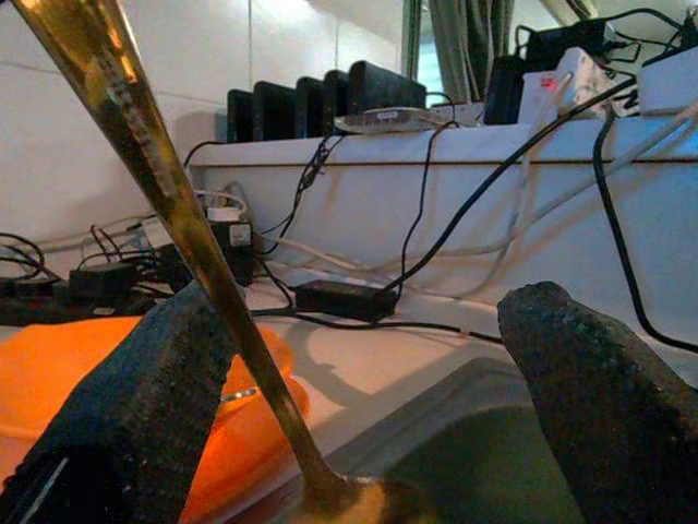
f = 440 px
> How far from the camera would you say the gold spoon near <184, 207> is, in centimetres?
6.1 cm
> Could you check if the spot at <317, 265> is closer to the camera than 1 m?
yep
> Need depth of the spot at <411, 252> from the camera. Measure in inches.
21.3 in
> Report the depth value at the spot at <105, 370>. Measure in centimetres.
6.6 cm
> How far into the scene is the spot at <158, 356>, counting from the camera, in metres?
0.067 m
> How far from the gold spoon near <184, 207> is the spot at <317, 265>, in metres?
0.602 m
